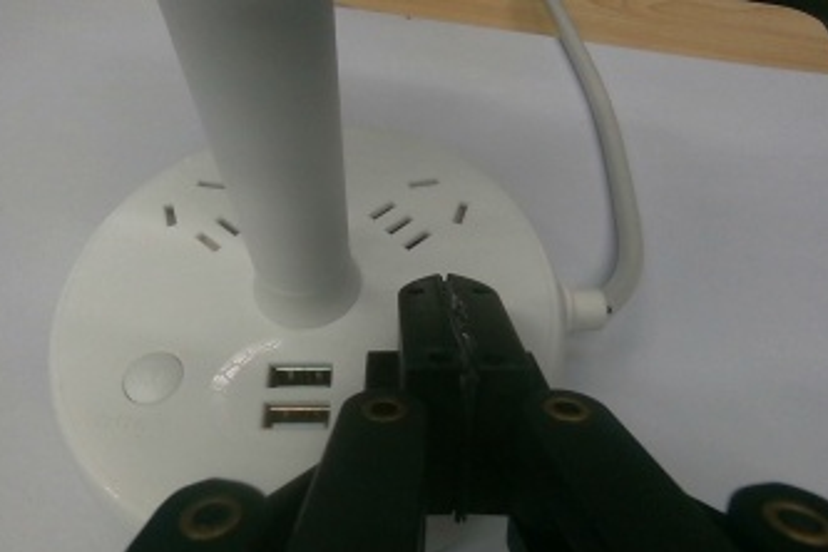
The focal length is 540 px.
(1) Looking at the picture, what's the actual width of the round button? [cm]
Solution: 1.3 centimetres
